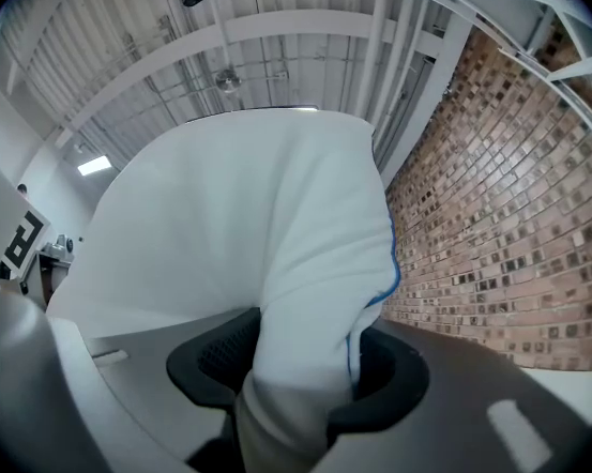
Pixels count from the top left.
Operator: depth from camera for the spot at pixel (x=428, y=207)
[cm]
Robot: 104.9 cm
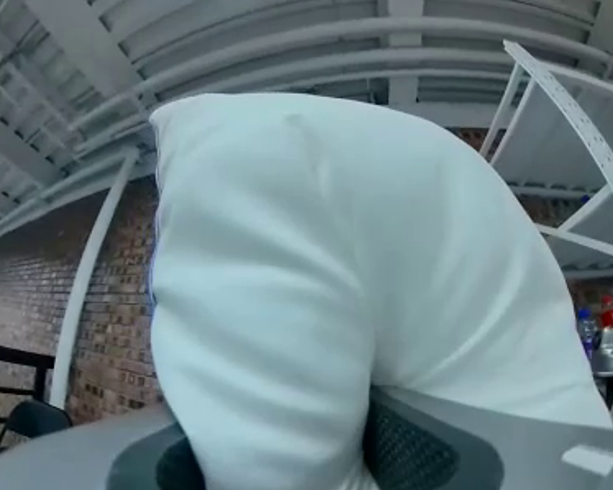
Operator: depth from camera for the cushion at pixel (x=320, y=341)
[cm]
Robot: 7.5 cm
